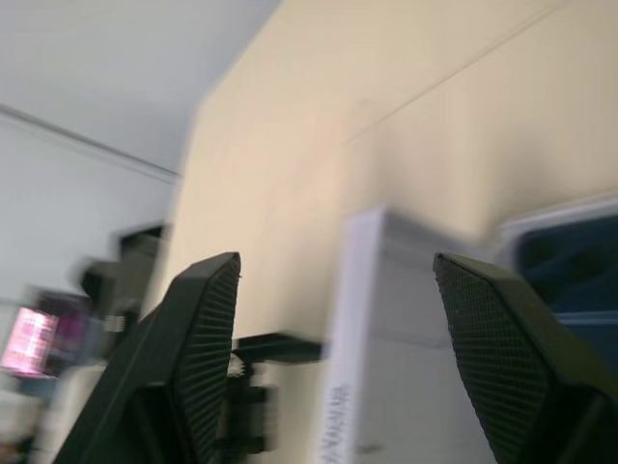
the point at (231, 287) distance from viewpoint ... 9 cm.
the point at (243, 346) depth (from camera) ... 22 cm.
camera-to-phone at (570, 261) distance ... 17 cm.
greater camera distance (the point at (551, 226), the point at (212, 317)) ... The point at (551, 226).
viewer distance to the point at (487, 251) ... 20 cm.
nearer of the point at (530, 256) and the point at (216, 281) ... The point at (216, 281).
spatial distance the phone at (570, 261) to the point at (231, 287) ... 15 cm.
